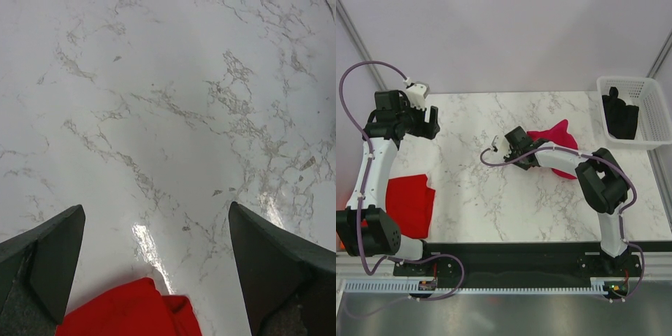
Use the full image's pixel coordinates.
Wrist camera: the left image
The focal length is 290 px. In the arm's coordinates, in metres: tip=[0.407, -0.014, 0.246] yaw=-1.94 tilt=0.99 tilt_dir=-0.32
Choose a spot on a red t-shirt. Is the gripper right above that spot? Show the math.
Red t-shirt: at (127, 322)
Where the gripper would land: (169, 209)
Offset right in the image ≈ -0.045 m
Offset up in the image ≈ -0.127 m
Image right, in the arm's axes = (cos(yaw), sin(yaw)) = (cos(-1.94), sin(-1.94)) = (-0.361, -0.933)
Image up, in the arm's axes = (-sin(yaw), cos(yaw)) = (0.933, -0.361)
Move = offset right × image right + offset up × image up = -0.045 × (-0.361, -0.933) + (-0.127) × (0.933, -0.361) = (-0.102, 0.088) m
New position = tip + move = (0.407, -0.014) + (-0.102, 0.088) = (0.305, 0.074) m
Distance to move = √((-0.102)² + 0.088²) = 0.135 m
Lined up (within 0.02 m)? 0.135 ≥ 0.02, so no
